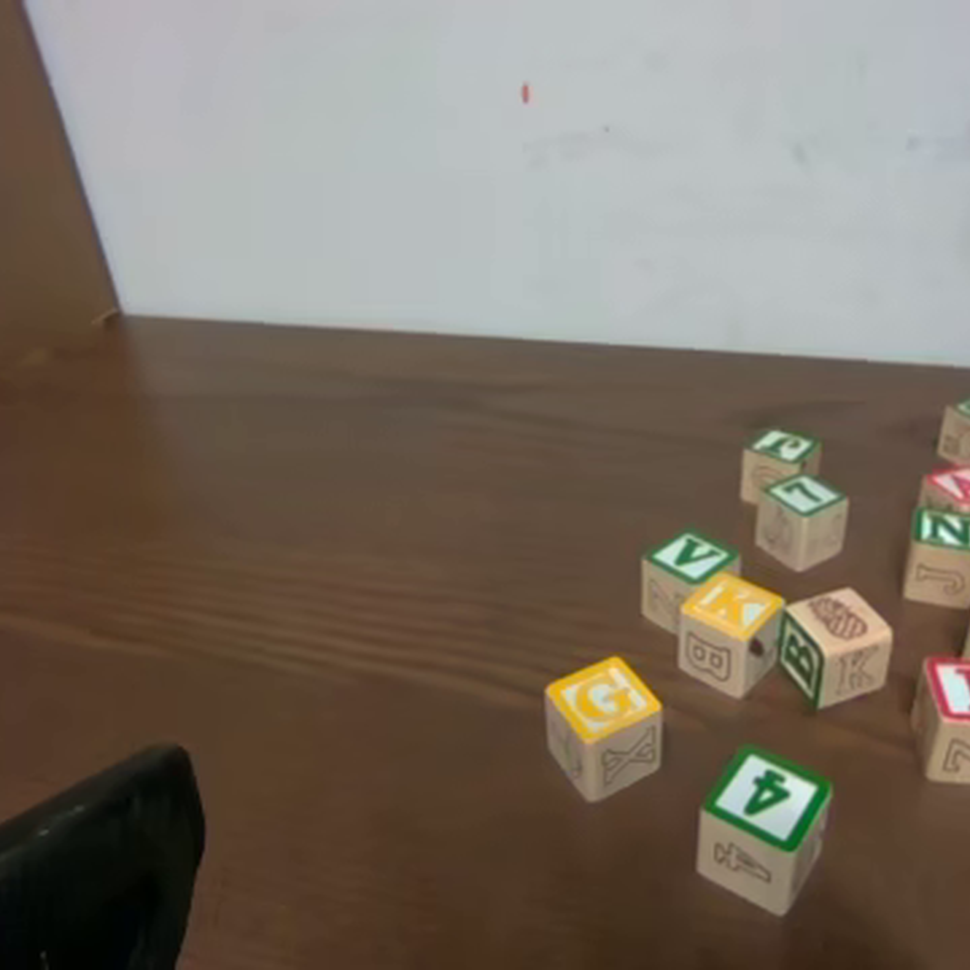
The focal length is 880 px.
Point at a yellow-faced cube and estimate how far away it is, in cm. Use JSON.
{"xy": [599, 701], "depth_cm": 29.1}
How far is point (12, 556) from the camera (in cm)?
41.8
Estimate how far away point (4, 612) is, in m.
0.381
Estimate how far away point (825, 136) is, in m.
0.536
